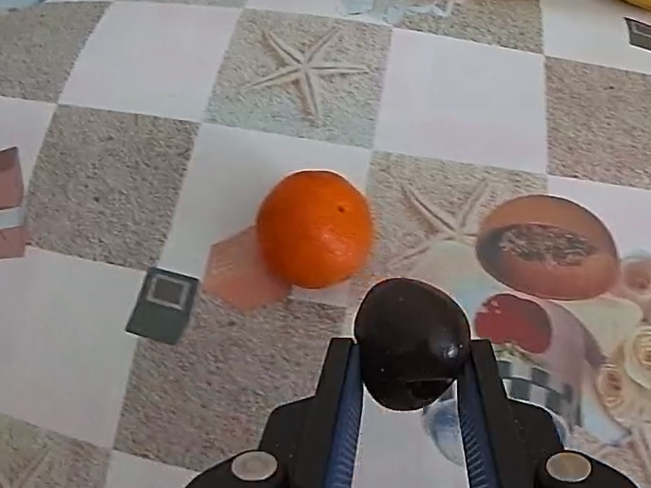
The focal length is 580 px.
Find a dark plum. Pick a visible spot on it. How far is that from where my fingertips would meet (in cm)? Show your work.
Where the fingertips would meet: at (401, 352), depth ≈ 13.1 cm
Dark plum: at (412, 355), depth ≈ 10.7 cm
Ahead = object depth - fingertip depth = 10.7 - 13.1 = -2.4 cm
Right of the fingertips ≈ 0.2 cm
Down from the fingertips ≈ -0.6 cm
Total distance = √(ahead² + right² + down²) = √((-2.4)² + 0.2² + (-0.6)²) = 2.5 cm
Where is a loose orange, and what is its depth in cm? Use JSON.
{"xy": [315, 229], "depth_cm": 17.0}
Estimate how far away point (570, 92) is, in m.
0.239
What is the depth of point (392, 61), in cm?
23.8
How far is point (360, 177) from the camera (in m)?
0.211
